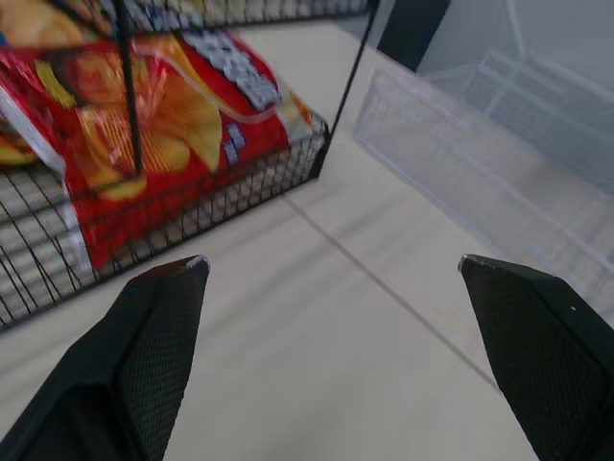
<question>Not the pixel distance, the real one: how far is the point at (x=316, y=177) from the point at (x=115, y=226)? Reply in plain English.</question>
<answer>It's about 0.177 meters.</answer>
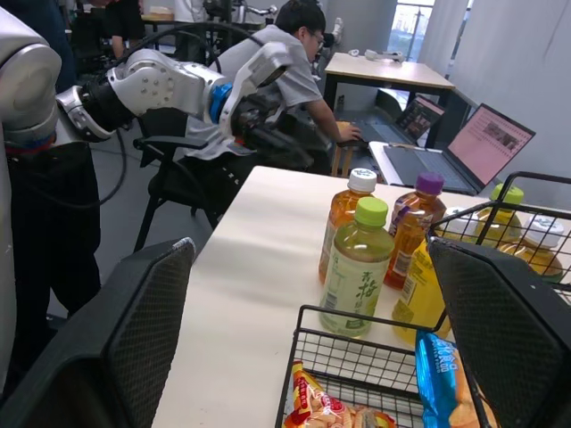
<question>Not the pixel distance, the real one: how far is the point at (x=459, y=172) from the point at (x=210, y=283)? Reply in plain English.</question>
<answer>It's about 1.020 meters.</answer>
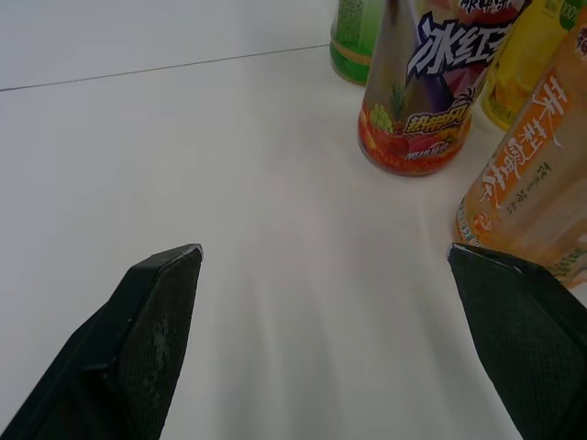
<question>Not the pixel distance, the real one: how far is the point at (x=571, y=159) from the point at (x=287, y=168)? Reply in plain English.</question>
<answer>It's about 0.139 meters.</answer>
